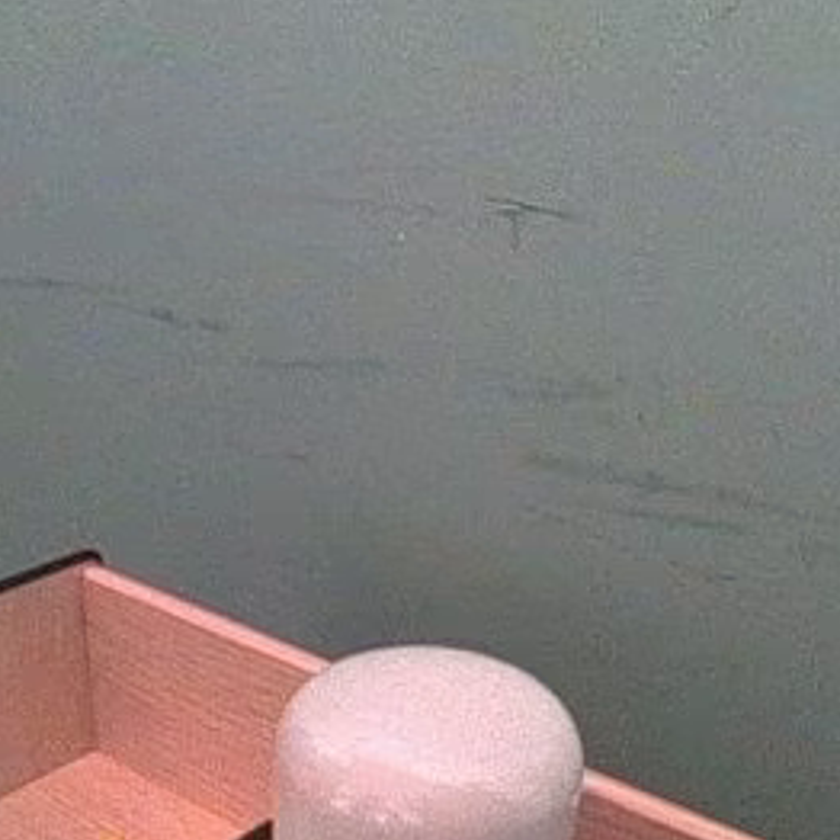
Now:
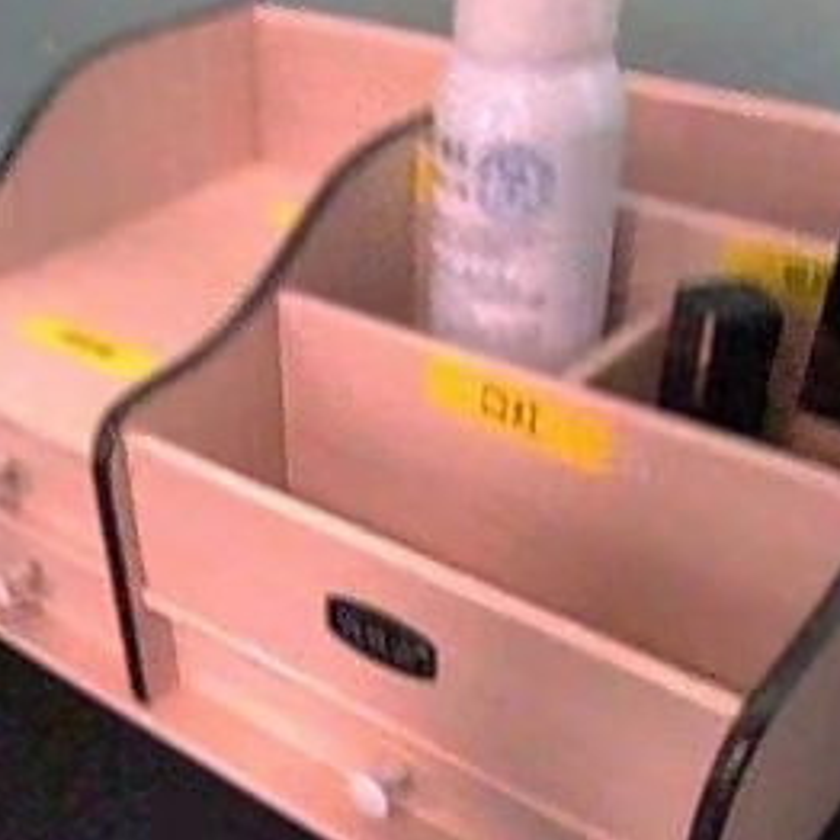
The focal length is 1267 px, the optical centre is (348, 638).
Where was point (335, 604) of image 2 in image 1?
out of view
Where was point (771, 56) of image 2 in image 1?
[783, 673]
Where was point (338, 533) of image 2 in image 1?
out of view
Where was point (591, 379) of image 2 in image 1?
out of view
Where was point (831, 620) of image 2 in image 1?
out of view
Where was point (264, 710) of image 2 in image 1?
out of view
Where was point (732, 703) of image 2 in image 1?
out of view
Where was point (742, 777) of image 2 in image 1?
out of view
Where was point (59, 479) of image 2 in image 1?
out of view
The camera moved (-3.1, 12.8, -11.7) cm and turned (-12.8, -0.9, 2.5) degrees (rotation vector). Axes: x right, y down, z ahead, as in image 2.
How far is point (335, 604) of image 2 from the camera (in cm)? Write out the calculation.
In image 1: out of view, so can't triangulate
Depth ≈ 27.9 cm
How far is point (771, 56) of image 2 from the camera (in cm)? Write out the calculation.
In image 1: (783, 673)
Lens distortion: small
With the camera's turn undone = (783, 673) rotated by (12.8, 0.9, -2.5) degrees = (810, 366)
Disparity in y = 366 − 56 = 310 px
Pixels from centre = 366 − 638 = -272 px
Depth = (focal length × move down − pixels from centre × move ahead) ÷ disparity = (1267 × 12.8 − (-272) × (-11.7)) ÷ 310 = (16217.6 − 3182.4) ÷ 310 = 13035.2 ÷ 310 = 42.0 cm
